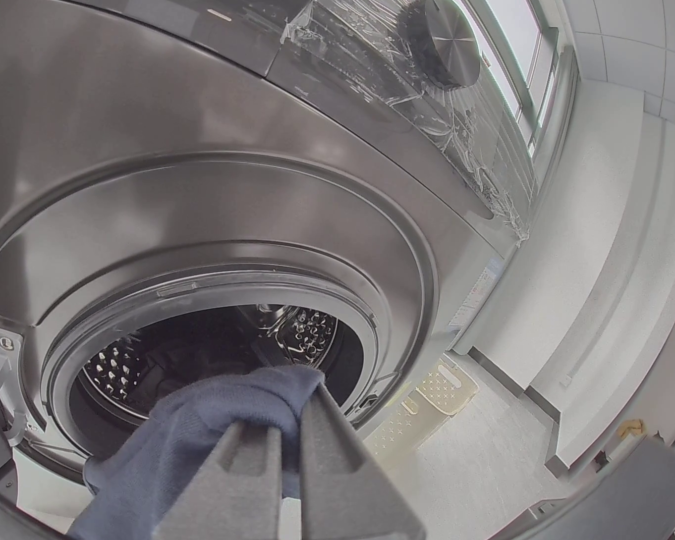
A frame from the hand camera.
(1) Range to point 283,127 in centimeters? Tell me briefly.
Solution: The camera is separated from point 283,127 by 10.8cm.
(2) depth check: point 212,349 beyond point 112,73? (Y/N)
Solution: Y.
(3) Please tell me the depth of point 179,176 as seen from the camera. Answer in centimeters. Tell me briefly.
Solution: From the viewpoint of this photo, point 179,176 is 9.8cm away.
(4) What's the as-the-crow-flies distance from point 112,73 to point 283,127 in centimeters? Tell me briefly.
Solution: The segment joining point 112,73 and point 283,127 has a length of 8.0cm.
